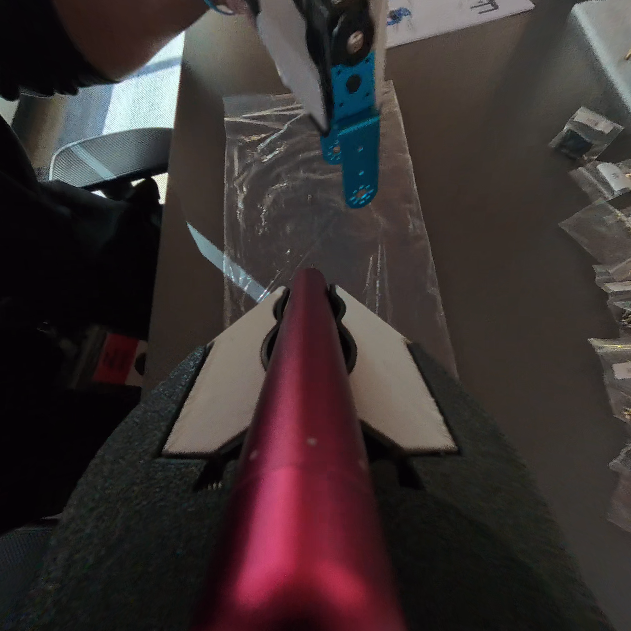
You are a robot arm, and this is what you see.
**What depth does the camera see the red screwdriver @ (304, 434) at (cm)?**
5.1 cm

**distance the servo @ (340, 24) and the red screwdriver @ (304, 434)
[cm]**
16.6 cm

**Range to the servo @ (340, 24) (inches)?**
4.9 in

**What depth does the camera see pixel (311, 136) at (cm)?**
27.8 cm

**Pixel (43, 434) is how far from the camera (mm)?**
267 mm

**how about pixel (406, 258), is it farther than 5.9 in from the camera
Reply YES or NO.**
YES

